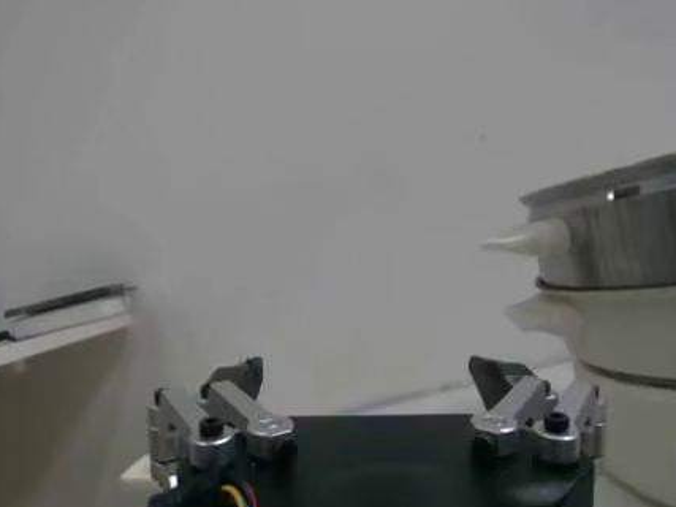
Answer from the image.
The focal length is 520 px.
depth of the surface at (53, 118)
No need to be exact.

about 72 cm

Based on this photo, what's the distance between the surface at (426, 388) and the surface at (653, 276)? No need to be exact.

about 46 cm

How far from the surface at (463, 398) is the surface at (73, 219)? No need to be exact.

about 58 cm

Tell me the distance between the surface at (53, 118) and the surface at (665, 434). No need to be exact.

about 78 cm

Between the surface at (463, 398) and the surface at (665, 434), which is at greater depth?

the surface at (463, 398)

